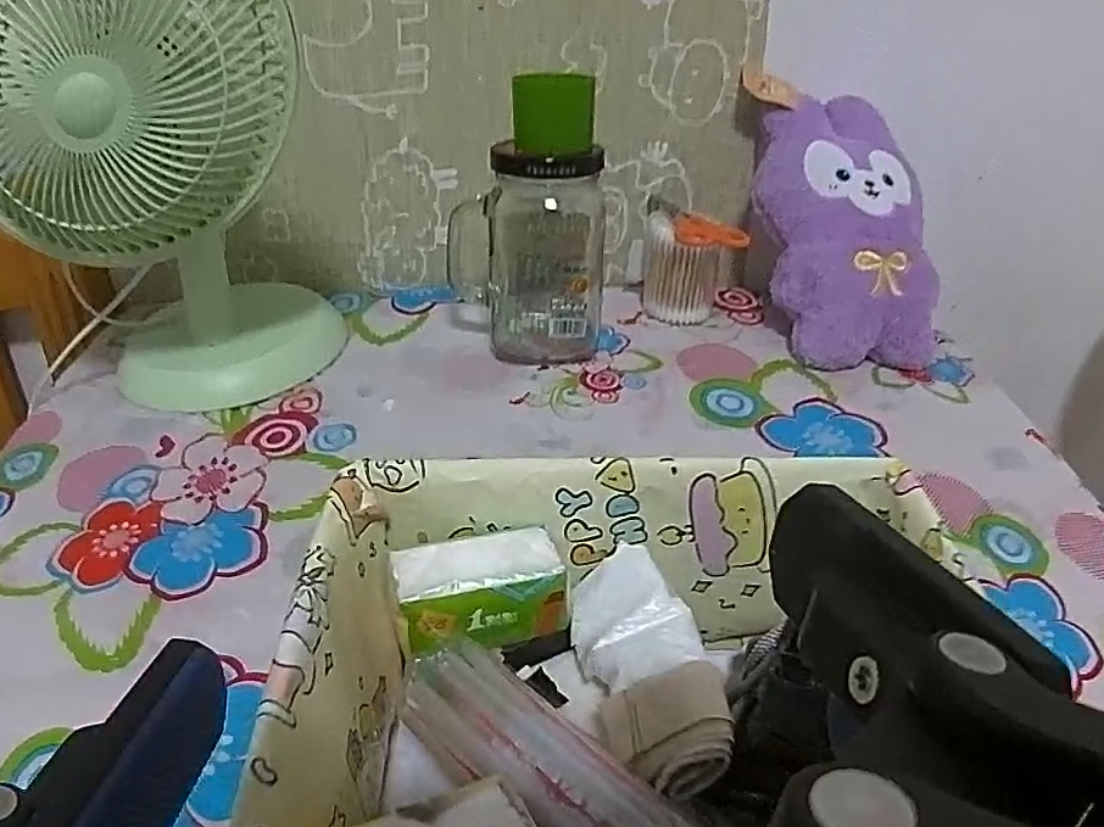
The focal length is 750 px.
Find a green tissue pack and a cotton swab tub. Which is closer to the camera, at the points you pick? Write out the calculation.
Green tissue pack: at (485, 596), depth ≈ 22.2 cm
Cotton swab tub: at (686, 272), depth ≈ 53.0 cm
Comparison: 22.2 < 53.0
Answer: green tissue pack
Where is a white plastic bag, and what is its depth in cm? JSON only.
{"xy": [637, 621], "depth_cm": 22.3}
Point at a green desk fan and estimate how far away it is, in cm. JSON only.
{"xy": [126, 133], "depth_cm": 31.5}
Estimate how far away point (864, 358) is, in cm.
51.4
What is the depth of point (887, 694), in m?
0.062
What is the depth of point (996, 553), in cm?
33.6
